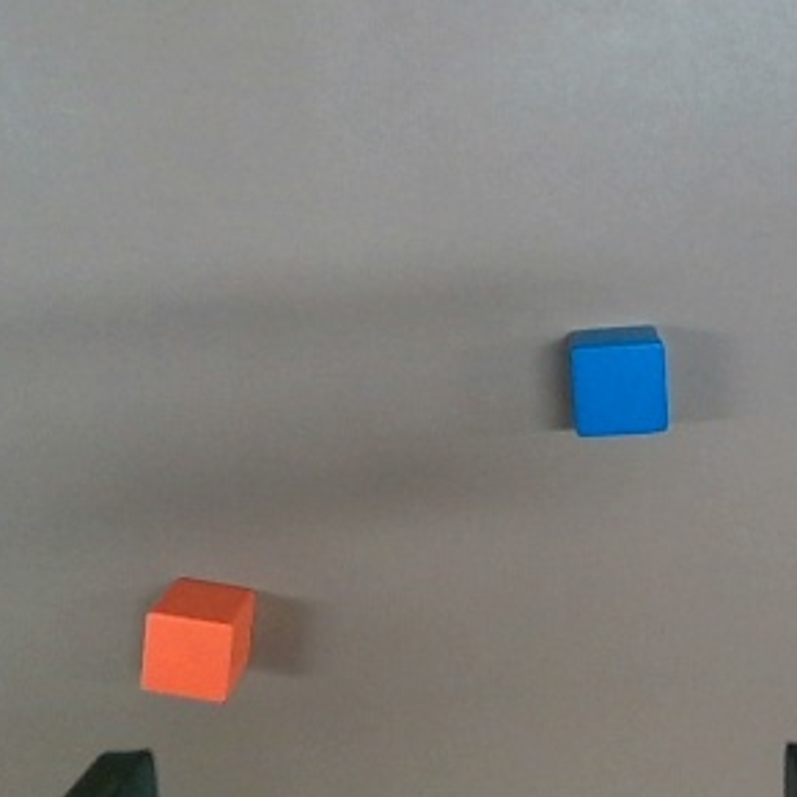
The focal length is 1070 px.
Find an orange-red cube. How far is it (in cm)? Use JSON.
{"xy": [201, 619], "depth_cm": 60.3}
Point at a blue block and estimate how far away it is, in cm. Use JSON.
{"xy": [619, 386], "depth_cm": 56.1}
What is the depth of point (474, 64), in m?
0.573
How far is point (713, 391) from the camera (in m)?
0.610
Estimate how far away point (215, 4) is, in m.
0.569
